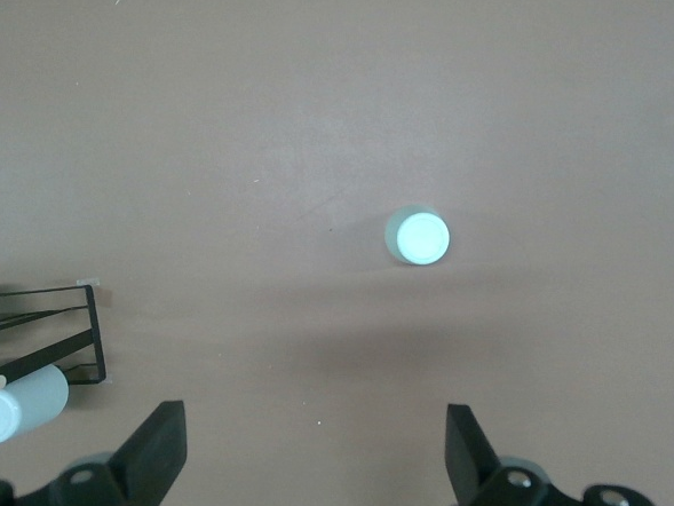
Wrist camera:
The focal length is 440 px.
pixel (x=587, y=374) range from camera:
56.0cm.
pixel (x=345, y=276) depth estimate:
56.7cm.
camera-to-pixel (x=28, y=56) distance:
56.2cm.
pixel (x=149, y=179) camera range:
56.9cm.
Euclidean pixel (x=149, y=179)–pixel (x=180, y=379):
26.6cm.
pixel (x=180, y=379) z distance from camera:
59.4cm.
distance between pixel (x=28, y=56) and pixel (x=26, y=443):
51.4cm.
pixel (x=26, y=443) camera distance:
61.8cm.
